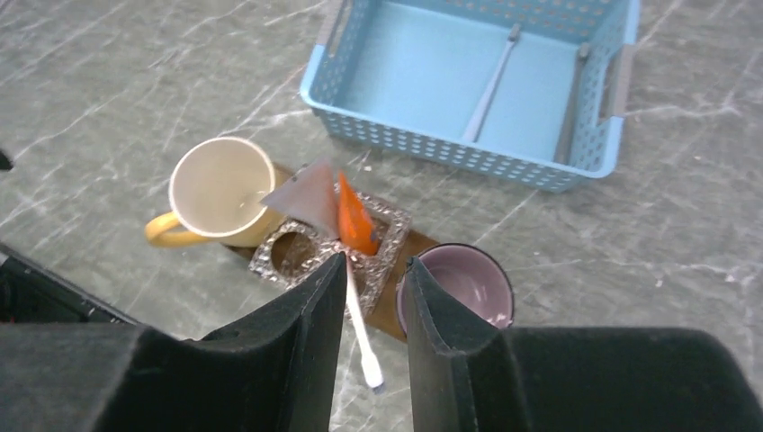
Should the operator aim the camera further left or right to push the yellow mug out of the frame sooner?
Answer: right
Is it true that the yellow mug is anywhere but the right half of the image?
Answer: yes
